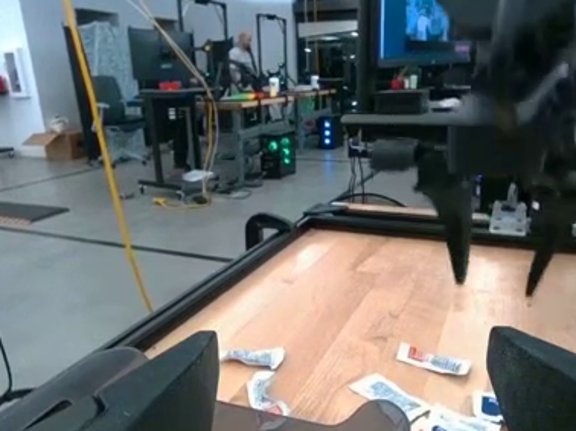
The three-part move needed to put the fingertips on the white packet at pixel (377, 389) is 1.9 in to the right, 7.0 in down and 9.5 in forward.
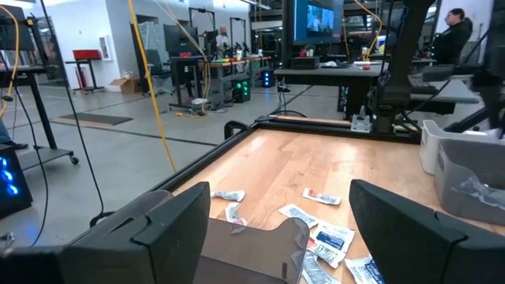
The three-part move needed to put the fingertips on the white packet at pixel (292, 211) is 1.9 in to the right, 7.0 in down and 9.5 in forward.
